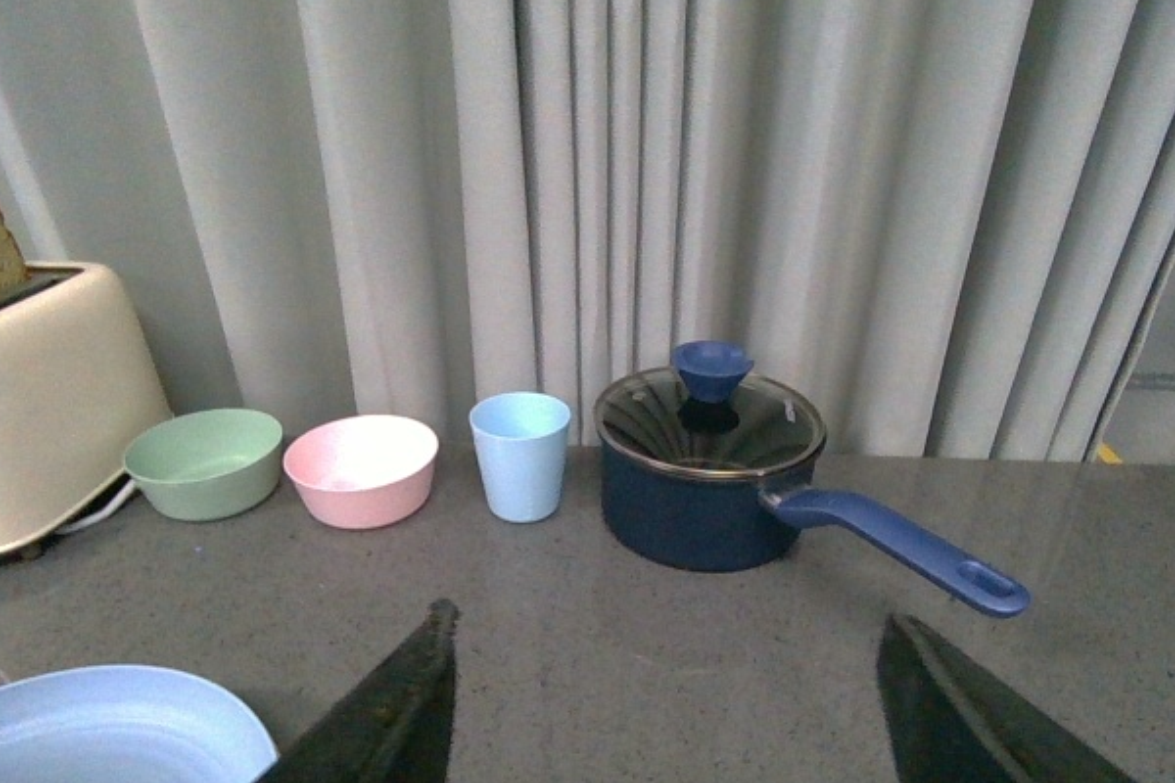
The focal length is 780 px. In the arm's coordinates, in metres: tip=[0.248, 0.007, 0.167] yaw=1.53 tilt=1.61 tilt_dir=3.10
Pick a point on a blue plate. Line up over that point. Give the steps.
Blue plate: at (87, 776)
Where the gripper would land: below the image
Error right in the image ≈ -0.268 m
Error up in the image ≈ 0.187 m
Image right, in the arm's axes = (cos(yaw), sin(yaw)) = (cos(1.53), sin(1.53)) = (0.041, 0.999)
Image up, in the arm's axes = (-sin(yaw), cos(yaw)) = (-0.999, 0.041)
Move = error right × image right + error up × image up = -0.268 × (0.041, 0.999) + 0.187 × (-0.999, 0.041) = (-0.198, -0.260) m
Target = tip + move = (0.248, 0.007) + (-0.198, -0.260) = (0.050, -0.253) m
Distance to move = √((-0.198)² + (-0.260)²) = 0.327 m
Lined up already (within 0.02 m)? 0.327 ≥ 0.02, so no
